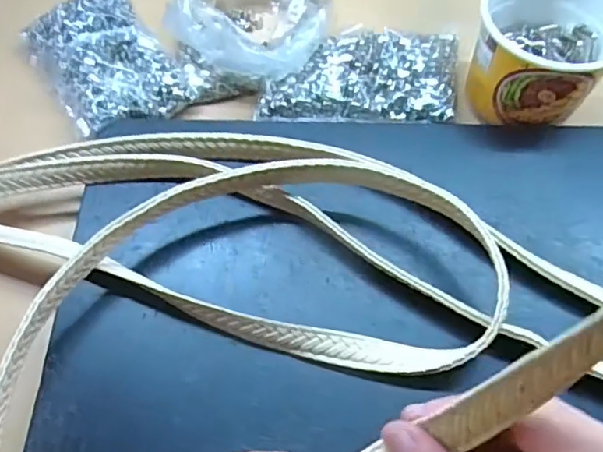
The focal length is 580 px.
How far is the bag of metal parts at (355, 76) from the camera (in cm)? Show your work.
Opposite edges: (264, 86), (456, 89)
Physical size ≈ 14.2 cm
Apparent size = √((456 - 264)² + (89 - 86)²) = 192 px
Depth = focal length × physical size / apparent size = 580 × 14.2 / 192 = 42.9 cm
